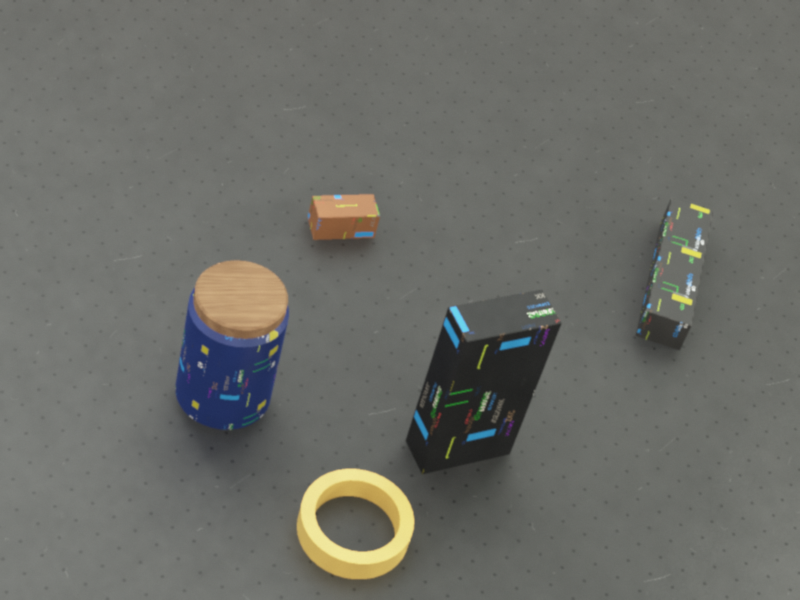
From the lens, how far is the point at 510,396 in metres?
1.566

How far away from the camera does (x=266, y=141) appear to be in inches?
73.51

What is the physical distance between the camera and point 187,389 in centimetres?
157.5

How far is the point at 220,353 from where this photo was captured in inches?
59.70

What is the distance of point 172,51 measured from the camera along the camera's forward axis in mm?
1935

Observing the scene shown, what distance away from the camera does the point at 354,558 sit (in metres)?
1.504

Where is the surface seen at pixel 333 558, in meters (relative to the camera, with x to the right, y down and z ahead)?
(-0.057, 0.222, 1.503)

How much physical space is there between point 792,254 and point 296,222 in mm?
546

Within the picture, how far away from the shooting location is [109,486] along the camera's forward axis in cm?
153.4

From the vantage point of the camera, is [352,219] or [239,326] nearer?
[239,326]

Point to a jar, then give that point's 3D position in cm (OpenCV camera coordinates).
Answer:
(231, 344), at (-14.5, 3.8, 150.7)

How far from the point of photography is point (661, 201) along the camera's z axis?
1926 mm

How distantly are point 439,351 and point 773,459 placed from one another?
1.279 ft

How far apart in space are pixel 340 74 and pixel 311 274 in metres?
0.313

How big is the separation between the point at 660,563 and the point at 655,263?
13.99 inches

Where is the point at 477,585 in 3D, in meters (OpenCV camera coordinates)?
(0.068, 0.251, 1.539)

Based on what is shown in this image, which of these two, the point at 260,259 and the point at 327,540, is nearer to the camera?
the point at 327,540

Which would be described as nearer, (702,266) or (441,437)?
(441,437)
